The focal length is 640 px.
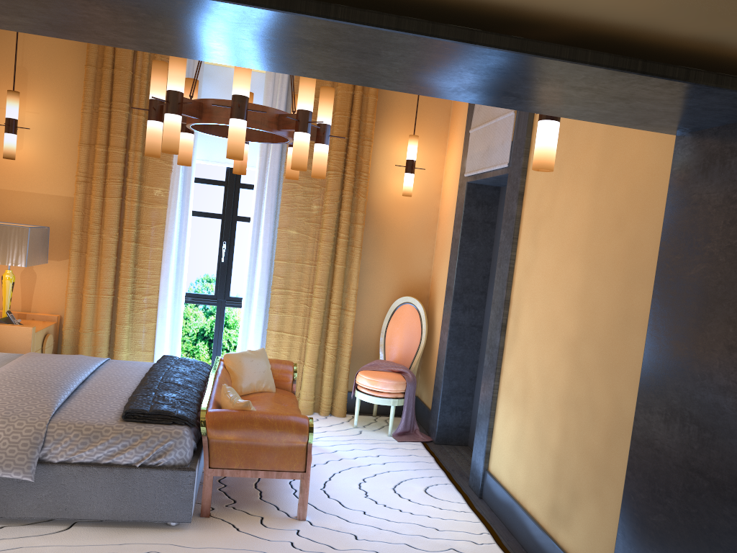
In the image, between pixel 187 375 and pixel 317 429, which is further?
pixel 317 429

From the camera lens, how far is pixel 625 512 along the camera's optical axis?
2.36 metres

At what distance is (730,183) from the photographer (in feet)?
6.53

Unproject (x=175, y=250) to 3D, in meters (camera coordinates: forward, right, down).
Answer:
(5.44, -1.65, -0.33)

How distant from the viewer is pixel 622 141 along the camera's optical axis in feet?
9.91

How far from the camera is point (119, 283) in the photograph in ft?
17.6

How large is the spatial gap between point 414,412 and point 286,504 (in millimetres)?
1918

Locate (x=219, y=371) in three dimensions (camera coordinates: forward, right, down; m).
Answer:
(4.38, -1.02, 0.56)

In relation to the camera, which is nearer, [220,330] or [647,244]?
[647,244]

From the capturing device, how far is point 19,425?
3.16m

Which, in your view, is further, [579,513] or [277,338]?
[277,338]

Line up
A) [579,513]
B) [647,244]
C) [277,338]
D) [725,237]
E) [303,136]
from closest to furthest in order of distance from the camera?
1. [725,237]
2. [647,244]
3. [579,513]
4. [303,136]
5. [277,338]

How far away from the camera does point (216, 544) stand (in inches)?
127

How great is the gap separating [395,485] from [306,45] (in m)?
3.26

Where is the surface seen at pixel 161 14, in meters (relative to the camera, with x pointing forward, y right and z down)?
(1.57, -0.51, -0.67)

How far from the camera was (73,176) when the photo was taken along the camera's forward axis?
211 inches

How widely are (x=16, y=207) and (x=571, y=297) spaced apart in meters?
4.50

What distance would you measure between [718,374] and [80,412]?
2985 millimetres

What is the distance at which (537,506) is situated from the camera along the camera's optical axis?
11.5 ft

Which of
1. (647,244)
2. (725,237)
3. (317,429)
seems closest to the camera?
(725,237)

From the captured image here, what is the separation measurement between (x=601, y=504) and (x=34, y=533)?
2.71 m

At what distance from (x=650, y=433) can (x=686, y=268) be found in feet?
1.94

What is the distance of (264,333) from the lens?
5.70 meters
